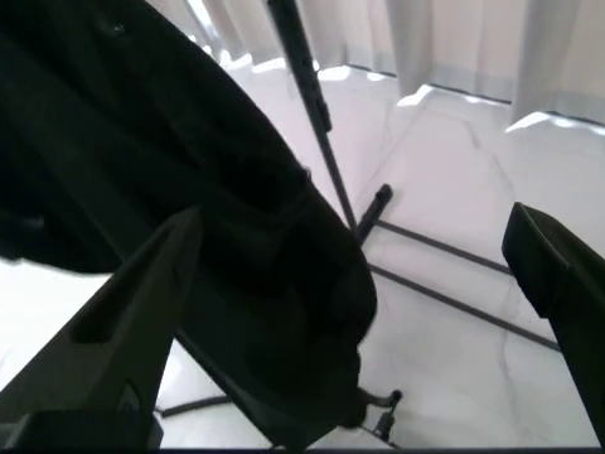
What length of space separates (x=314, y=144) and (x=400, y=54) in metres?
0.414

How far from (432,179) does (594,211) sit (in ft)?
1.451

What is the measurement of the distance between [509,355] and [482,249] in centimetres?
28.8

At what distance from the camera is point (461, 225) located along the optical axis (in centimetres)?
114.6

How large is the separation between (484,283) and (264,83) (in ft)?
3.977

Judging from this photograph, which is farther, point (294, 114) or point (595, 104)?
point (294, 114)

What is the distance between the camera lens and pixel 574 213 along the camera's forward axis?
1.069 m

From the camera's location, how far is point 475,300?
40.25 inches

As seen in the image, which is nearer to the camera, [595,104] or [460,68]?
[595,104]

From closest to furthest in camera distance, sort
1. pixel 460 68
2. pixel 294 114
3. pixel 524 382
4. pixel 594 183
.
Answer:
pixel 524 382 < pixel 594 183 < pixel 460 68 < pixel 294 114

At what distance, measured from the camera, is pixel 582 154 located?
3.769 feet

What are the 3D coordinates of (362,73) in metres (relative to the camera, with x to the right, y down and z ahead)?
(0.237, -0.604, 1.602)

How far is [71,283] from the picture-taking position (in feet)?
4.548

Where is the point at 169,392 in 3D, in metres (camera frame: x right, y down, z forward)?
(-0.358, 0.448, 1.119)

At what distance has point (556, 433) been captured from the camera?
32.66 inches

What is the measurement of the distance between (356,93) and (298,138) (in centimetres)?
28.7

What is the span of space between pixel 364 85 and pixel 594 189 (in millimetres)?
867

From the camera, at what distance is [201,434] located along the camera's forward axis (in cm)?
103.5

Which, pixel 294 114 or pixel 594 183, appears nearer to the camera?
pixel 594 183

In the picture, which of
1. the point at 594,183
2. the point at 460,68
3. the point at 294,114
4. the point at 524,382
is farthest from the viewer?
the point at 294,114

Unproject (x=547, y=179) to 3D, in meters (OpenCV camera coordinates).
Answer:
(0.710, -0.137, 1.143)

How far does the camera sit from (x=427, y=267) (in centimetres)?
110.7

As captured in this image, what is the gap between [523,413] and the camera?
866 millimetres
